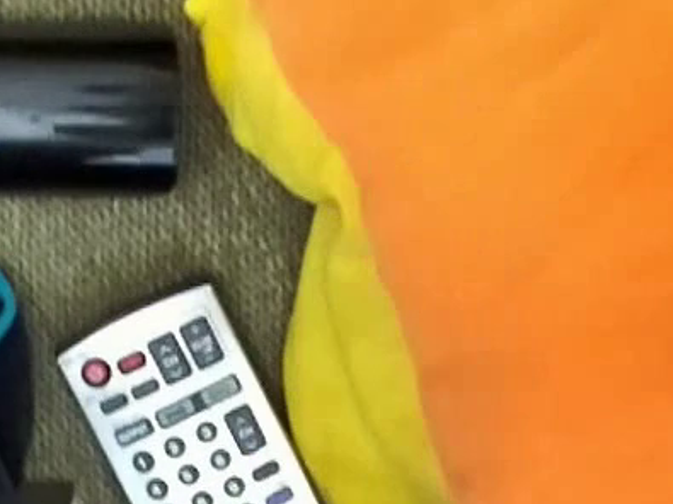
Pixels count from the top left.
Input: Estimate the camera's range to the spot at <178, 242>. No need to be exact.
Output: 37 centimeters
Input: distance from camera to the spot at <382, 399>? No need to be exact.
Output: 32 centimeters
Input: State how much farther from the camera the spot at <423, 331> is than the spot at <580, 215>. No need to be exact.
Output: 3 centimeters
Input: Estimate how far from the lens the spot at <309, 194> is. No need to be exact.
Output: 32 centimeters
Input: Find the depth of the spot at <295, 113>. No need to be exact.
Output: 29 centimeters
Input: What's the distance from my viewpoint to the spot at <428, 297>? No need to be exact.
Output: 22 centimeters
